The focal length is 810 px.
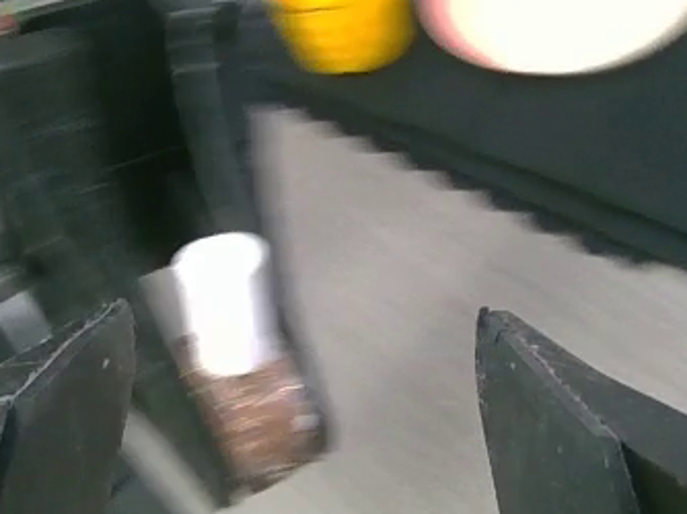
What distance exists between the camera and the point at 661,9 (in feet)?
1.963

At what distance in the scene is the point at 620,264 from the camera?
1.773 ft

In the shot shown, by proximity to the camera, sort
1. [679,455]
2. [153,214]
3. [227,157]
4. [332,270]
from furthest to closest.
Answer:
[332,270], [153,214], [227,157], [679,455]

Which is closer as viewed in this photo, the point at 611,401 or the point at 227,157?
the point at 611,401

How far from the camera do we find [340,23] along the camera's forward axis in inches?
24.11

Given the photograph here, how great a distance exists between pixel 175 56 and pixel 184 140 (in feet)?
0.090

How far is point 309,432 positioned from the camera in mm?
201

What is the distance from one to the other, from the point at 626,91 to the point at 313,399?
46.4 cm

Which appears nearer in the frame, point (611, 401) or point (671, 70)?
point (611, 401)

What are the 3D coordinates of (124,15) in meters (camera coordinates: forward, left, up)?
(0.179, 0.050, 0.055)

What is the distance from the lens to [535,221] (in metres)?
0.570

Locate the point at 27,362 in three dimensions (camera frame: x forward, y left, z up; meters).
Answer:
(0.108, 0.043, -0.014)

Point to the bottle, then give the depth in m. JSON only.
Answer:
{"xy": [239, 354], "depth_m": 0.183}

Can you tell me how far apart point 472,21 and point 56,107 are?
0.530 meters

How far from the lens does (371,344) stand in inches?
22.23

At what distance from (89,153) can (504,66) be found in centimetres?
49.3

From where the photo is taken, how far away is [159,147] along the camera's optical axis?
0.209m

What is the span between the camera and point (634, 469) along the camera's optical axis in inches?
3.04
